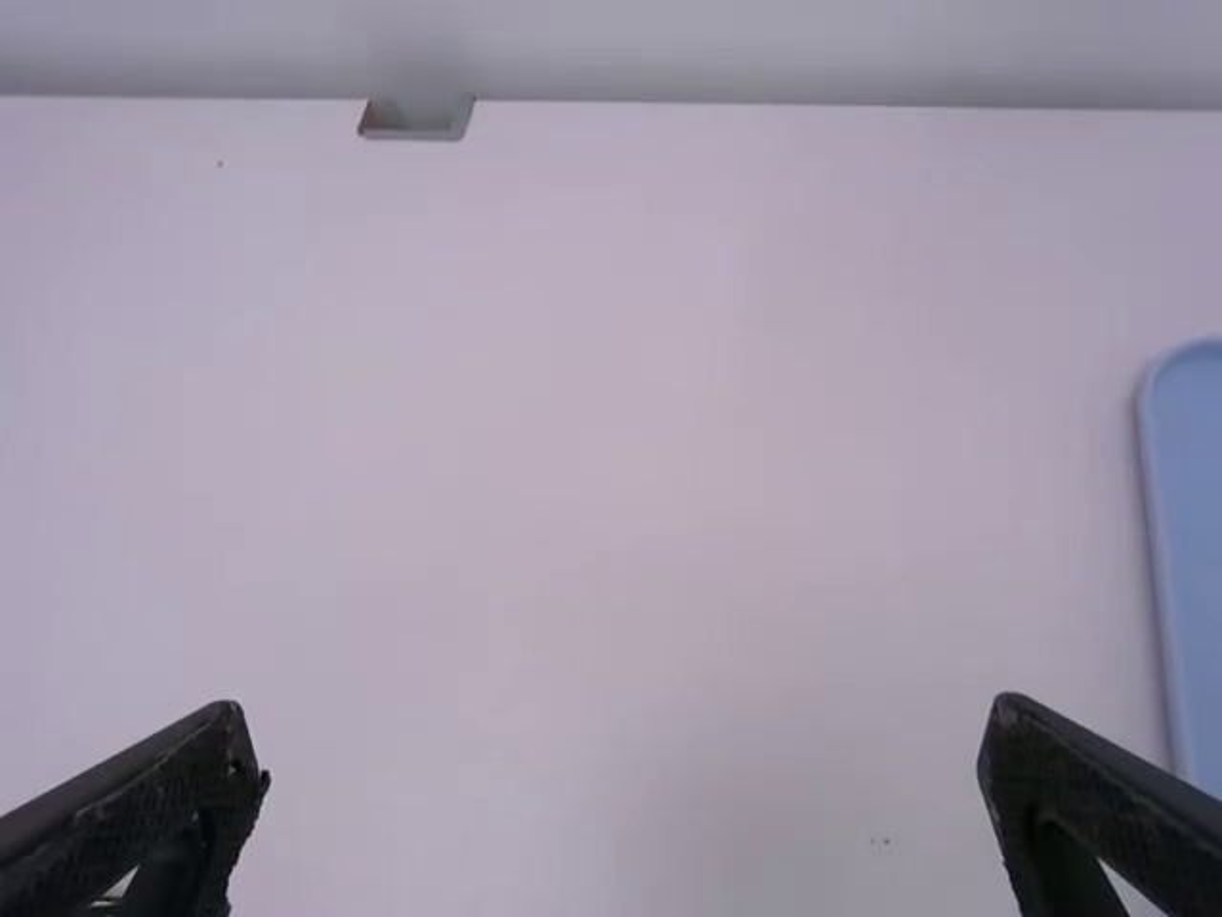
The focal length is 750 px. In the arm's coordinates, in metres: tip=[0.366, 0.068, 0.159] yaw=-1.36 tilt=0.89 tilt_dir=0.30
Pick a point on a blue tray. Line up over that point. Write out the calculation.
Blue tray: at (1190, 556)
Spot straight below the gripper: (684, 786)
Offset right in the image ≈ 0.193 m
Offset up in the image ≈ 0.075 m
Image right, in the arm's axes = (cos(yaw), sin(yaw)) = (cos(-1.36), sin(-1.36)) = (0.209, -0.978)
Image up, in the arm's axes = (-sin(yaw), cos(yaw)) = (0.978, 0.209)
Move = offset right × image right + offset up × image up = 0.193 × (0.209, -0.978) + 0.075 × (0.978, 0.209) = (0.114, -0.173) m
New position = tip + move = (0.366, 0.068) + (0.114, -0.173) = (0.480, -0.105) m
Length of the move = √(0.114² + (-0.173)²) = 0.207 m
Lined up before moving (within 0.02 m)? 0.207 ≥ 0.02, so no
